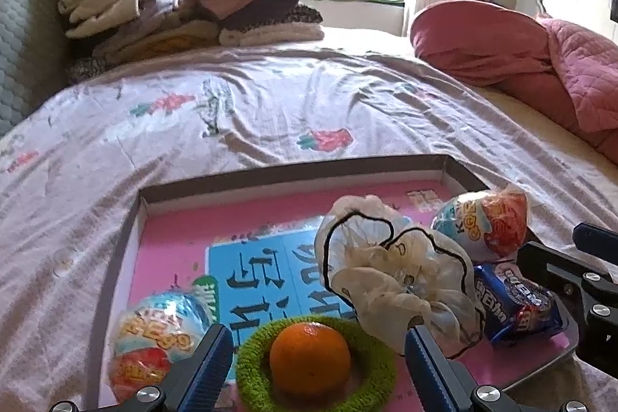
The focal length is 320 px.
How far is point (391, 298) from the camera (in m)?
0.150
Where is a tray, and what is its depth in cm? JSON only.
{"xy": [236, 226], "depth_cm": 25.2}
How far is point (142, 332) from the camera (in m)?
0.122
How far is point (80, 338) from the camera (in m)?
0.164
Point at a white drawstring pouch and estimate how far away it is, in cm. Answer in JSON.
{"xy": [385, 259], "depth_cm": 17.1}
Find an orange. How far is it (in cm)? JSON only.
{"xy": [311, 360], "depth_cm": 13.6}
